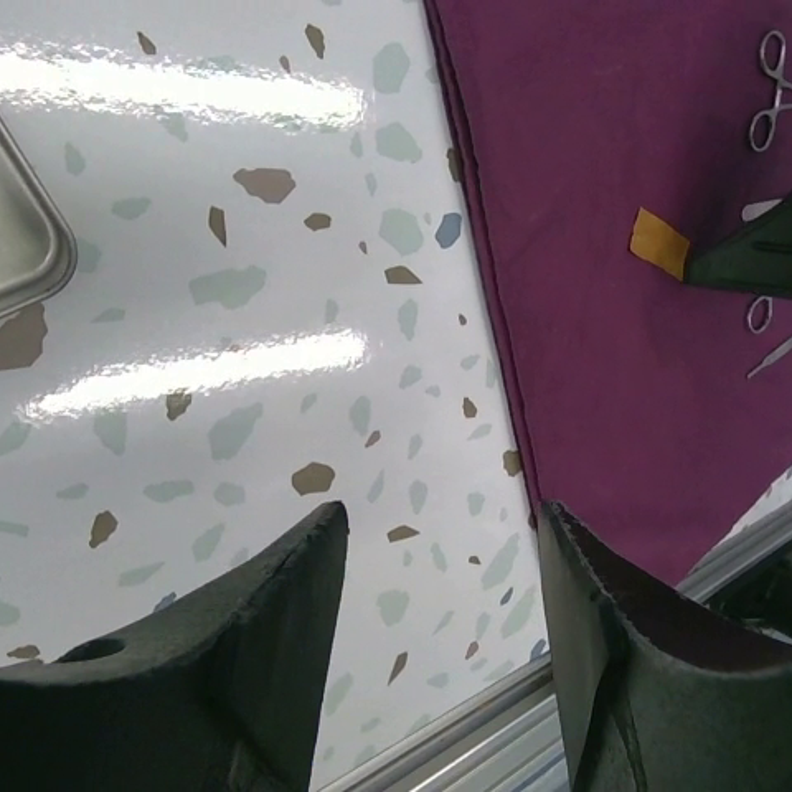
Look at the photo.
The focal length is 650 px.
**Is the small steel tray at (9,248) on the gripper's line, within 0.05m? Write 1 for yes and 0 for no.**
0

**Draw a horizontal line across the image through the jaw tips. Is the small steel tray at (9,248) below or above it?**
above

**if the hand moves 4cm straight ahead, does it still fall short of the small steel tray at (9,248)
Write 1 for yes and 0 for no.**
1

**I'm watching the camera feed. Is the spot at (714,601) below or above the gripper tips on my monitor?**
below

